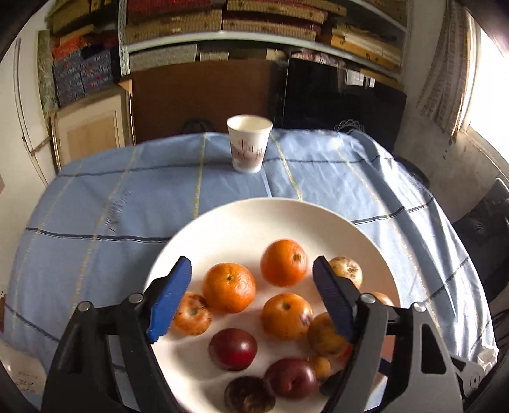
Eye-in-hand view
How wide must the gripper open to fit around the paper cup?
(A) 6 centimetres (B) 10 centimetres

A

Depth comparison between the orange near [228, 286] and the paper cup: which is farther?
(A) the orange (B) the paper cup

B

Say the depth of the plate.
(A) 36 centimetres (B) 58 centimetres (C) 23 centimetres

C

